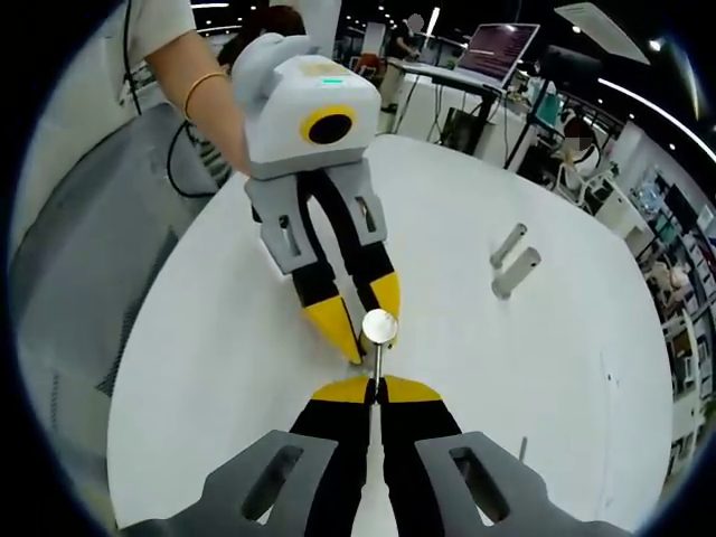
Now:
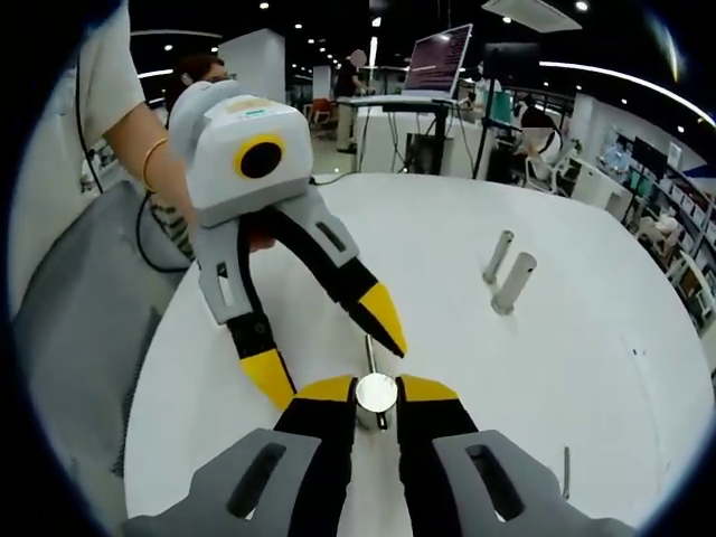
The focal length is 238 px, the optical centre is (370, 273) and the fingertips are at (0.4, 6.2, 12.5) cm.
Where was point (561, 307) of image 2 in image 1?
[552, 308]
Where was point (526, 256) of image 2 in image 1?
[532, 251]
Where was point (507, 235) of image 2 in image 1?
[521, 228]
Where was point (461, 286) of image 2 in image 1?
[467, 267]
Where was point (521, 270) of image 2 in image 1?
[525, 262]
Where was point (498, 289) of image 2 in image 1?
[501, 274]
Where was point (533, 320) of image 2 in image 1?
[525, 312]
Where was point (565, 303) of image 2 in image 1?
[557, 307]
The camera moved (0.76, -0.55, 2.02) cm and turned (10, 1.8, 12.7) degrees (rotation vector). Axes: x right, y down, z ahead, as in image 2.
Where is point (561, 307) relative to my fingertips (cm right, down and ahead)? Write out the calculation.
Match in image 1: (552, 308)
Lens distortion: too large to triangulate
Depth by eye: about 21.5 cm
Right of the camera: about 22.9 cm
Down from the camera: about 4.1 cm
From the fingertips = (right, down, depth) - fingertips = (22.9, 4.1, 21.5) - (0.4, 6.2, 12.5) = (22.5, -2.1, 9.0) cm
If I closed now, would that point be between the fingertips? no
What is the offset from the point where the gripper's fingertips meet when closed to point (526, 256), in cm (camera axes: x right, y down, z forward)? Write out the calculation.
Match in image 1: (532, 251)
Lens distortion: too large to triangulate
Depth by eye: about 17.5 cm
Right of the camera: about 13.6 cm
Down from the camera: about -1.4 cm
From the fingertips = (right, down, depth) - fingertips = (13.6, -1.4, 17.5) - (0.4, 6.2, 12.5) = (13.2, -7.6, 5.0) cm
If I closed now, would that point be between the fingertips? no
